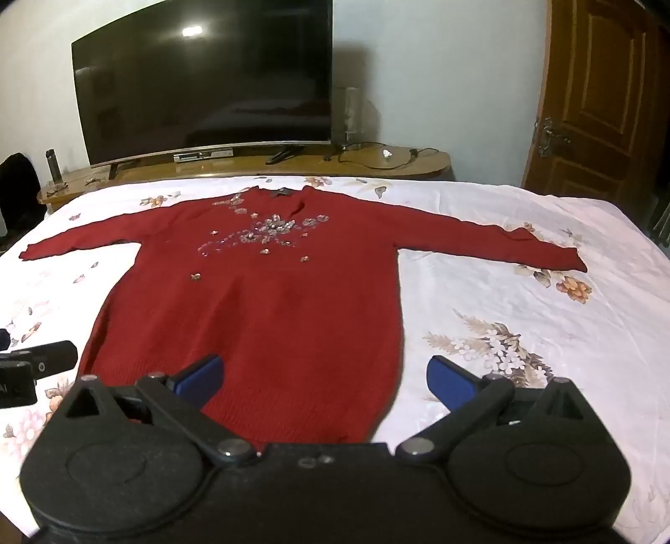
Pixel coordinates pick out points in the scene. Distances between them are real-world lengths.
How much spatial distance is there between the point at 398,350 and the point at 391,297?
3.60 inches

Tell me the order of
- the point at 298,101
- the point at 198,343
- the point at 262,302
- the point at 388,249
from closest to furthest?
the point at 198,343, the point at 262,302, the point at 388,249, the point at 298,101

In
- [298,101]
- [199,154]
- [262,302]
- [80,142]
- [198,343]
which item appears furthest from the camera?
[80,142]

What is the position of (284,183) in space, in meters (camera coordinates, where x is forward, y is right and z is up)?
(0.719, -0.097, 0.242)

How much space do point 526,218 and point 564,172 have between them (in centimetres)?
92.7

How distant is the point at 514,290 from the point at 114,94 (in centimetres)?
157.5

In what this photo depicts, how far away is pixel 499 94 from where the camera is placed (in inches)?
42.93

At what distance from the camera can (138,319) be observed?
0.36 metres

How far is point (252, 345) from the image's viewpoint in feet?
1.11

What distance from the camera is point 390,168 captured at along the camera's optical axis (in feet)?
3.49

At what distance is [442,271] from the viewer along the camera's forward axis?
460 mm

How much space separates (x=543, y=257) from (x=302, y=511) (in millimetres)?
621

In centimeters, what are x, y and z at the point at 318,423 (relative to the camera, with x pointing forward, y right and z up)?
(27.1, -0.7, -12.9)

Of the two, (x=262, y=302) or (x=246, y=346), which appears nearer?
(x=246, y=346)

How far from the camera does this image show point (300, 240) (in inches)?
20.21

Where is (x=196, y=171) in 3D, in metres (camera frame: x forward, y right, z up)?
(1.109, -0.509, 0.446)

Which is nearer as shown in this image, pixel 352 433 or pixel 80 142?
pixel 352 433

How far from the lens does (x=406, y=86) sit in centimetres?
114.6

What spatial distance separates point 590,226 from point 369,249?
2.198 feet

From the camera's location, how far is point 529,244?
0.52 meters

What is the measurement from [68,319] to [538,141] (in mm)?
1695

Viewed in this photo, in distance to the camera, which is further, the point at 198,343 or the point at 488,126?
the point at 488,126

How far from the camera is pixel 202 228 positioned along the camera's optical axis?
547 mm
